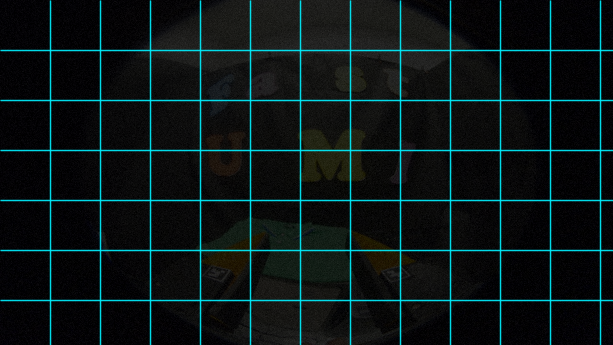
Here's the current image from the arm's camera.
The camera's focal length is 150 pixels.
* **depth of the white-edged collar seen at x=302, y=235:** 417 millimetres
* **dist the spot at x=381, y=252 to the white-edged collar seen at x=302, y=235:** 359 millimetres
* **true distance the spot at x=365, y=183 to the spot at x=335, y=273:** 640 millimetres
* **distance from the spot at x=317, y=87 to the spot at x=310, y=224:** 806 millimetres
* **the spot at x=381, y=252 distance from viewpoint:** 93 millimetres
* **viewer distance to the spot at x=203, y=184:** 859 millimetres
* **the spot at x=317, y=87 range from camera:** 752 millimetres
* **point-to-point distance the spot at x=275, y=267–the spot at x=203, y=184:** 896 millimetres
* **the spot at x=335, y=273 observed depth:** 245 millimetres
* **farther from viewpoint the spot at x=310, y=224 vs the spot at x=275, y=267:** the spot at x=310, y=224
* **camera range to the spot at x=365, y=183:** 809 millimetres
